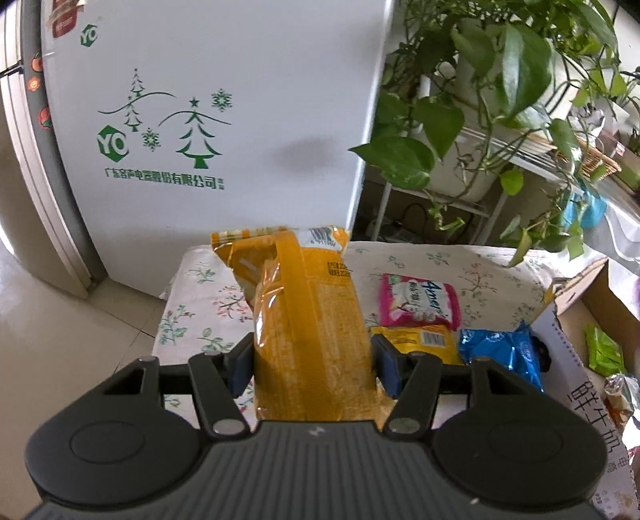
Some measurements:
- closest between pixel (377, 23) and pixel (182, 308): Pixel (377, 23).
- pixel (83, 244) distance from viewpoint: 20.5 in.
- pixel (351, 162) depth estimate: 11.3 in.
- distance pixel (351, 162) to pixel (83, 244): 24.2 in.
